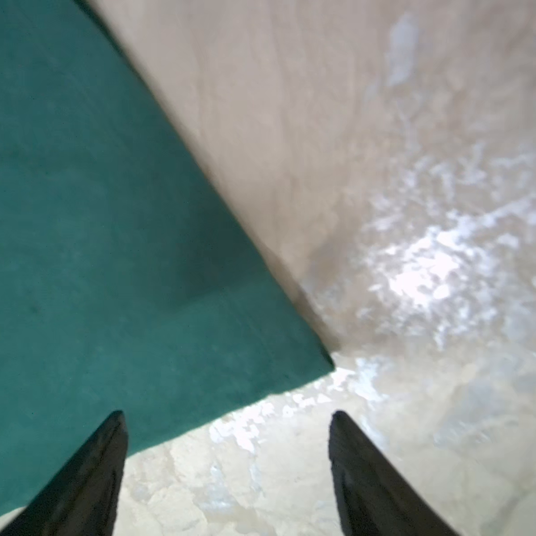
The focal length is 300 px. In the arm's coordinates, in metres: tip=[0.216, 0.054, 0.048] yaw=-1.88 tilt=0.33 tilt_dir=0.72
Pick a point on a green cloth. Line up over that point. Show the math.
Green cloth: pixel (37, 280)
Spot straight below the gripper: (248, 368)
Gap right in the image ≈ -0.099 m
Gap up in the image ≈ 0.029 m
Image right, in the arm's axes = (cos(yaw), sin(yaw)) = (cos(-1.88), sin(-1.88)) = (-0.304, -0.953)
Image up, in the arm's axes = (-sin(yaw), cos(yaw)) = (0.953, -0.304)
Move = gap right * image right + gap up * image up = -0.099 * (-0.304, -0.953) + 0.029 * (0.953, -0.304) = (0.058, 0.086) m
Target = tip + move = (0.216, 0.054) + (0.058, 0.086) = (0.274, 0.140) m
Length of the move = sqrt(0.058^2 + 0.086^2) = 0.104 m
Already lined up (within 0.02 m)? 0.104 >= 0.02, so no
